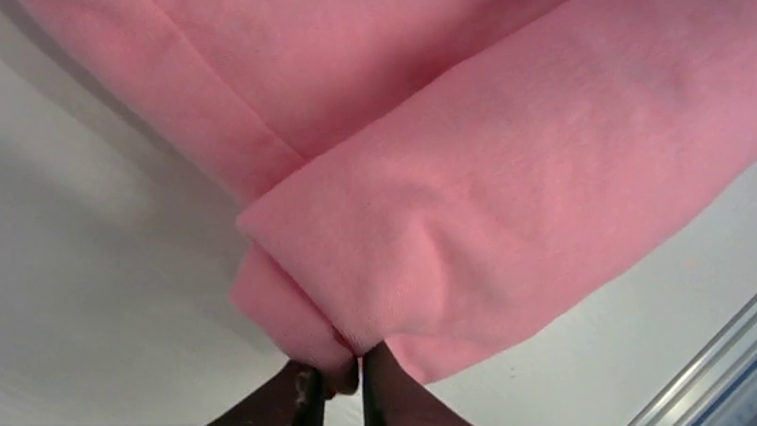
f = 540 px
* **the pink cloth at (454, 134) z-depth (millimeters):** 135
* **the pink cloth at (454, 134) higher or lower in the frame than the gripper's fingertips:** higher
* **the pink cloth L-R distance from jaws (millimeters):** 29 right
